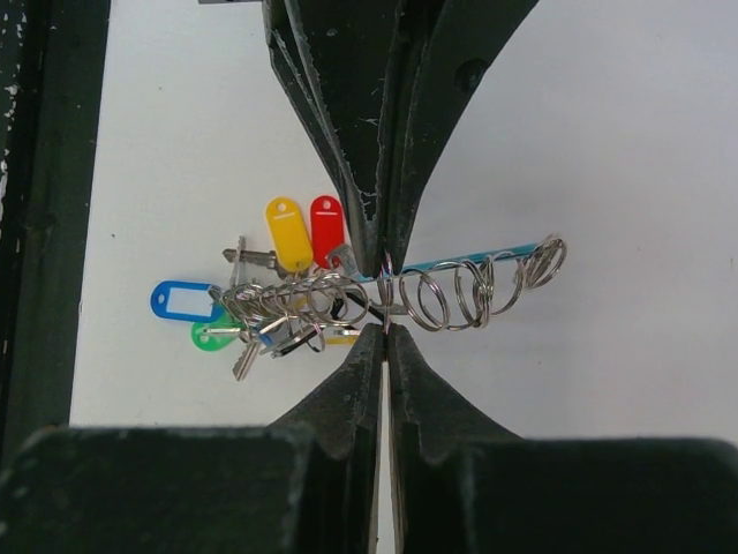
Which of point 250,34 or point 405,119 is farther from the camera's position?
point 250,34

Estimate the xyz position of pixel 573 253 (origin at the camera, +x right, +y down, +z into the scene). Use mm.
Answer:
(165, -19, 391)

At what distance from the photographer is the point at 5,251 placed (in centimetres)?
27.8

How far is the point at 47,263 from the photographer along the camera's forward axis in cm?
28.6

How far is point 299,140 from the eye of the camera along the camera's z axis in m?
0.333

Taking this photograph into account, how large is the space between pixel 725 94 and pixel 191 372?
54.0 cm

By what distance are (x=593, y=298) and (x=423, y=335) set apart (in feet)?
0.501

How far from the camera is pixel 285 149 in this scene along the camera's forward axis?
12.98 inches

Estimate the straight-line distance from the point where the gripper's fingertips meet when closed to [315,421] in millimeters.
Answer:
72

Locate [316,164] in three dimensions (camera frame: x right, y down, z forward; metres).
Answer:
(-0.035, -0.075, 0.334)

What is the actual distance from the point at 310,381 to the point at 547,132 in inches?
10.68

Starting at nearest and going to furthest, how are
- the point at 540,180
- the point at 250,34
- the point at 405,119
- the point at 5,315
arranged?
the point at 405,119 → the point at 5,315 → the point at 250,34 → the point at 540,180

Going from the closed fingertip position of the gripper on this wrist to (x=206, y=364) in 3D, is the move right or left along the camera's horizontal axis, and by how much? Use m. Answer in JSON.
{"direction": "left", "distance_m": 0.102}

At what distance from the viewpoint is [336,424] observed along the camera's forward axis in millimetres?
78

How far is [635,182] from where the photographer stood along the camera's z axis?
419 mm

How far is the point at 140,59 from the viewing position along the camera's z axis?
1.013 ft

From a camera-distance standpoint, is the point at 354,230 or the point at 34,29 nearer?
the point at 354,230

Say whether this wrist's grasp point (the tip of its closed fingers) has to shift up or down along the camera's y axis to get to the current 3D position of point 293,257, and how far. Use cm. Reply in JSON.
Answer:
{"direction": "up", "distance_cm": 2.9}

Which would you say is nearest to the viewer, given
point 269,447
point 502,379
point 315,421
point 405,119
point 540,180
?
point 269,447

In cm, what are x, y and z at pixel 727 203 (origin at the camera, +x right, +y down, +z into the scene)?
(33.9, -6.9, 45.0)

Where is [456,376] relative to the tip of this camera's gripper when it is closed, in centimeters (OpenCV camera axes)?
(5.7, 5.3, 20.0)

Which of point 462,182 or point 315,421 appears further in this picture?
point 462,182

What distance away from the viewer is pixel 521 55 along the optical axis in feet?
1.304

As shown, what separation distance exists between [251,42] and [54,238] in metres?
0.173

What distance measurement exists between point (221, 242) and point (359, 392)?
240mm

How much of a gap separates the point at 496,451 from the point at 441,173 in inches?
13.63

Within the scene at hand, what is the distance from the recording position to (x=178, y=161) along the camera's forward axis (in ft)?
1.013
